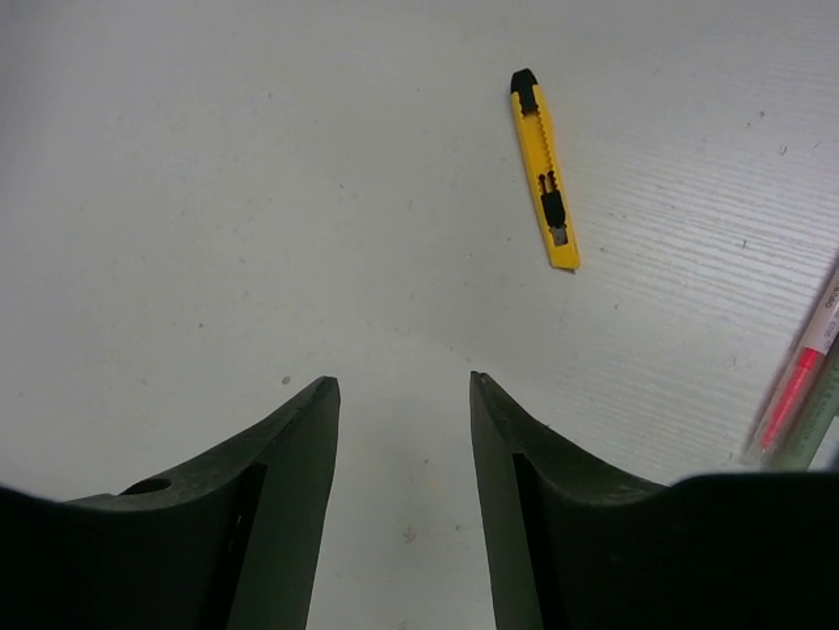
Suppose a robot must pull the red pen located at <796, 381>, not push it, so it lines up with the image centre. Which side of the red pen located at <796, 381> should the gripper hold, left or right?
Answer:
Left.
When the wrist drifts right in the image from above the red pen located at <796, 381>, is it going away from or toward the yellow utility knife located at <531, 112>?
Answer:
Away from.
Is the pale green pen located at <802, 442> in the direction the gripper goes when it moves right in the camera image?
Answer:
Yes.
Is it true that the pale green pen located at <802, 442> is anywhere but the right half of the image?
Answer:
No.
